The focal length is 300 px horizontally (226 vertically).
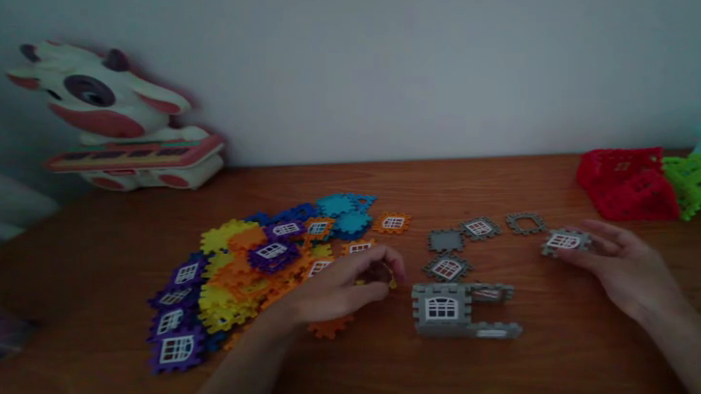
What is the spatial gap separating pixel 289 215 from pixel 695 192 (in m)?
0.604

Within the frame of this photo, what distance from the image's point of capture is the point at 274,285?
405 millimetres

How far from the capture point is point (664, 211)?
327 mm

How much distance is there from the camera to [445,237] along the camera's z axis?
1.354 ft

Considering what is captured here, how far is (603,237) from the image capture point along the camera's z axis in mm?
287

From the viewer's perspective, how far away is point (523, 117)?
0.813 metres

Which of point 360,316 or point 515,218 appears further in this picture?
point 515,218

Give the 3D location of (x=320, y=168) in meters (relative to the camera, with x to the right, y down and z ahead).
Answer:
(-0.058, -0.082, 0.691)

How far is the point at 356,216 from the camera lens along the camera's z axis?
1.618ft

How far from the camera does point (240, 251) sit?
451 millimetres

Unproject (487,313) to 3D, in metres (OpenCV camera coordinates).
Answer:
(0.151, 0.174, 0.305)

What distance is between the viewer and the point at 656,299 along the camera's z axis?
0.639 ft

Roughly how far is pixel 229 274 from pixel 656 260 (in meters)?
0.479

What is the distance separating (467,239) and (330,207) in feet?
0.794

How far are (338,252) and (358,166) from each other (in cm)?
29.8

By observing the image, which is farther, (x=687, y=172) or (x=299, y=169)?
(x=299, y=169)

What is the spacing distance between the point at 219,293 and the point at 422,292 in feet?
0.836

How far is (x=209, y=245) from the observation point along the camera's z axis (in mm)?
500

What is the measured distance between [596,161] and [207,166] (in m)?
0.712

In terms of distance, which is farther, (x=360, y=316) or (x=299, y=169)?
(x=299, y=169)

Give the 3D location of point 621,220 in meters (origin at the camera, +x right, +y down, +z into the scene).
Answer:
(0.395, 0.044, 0.358)
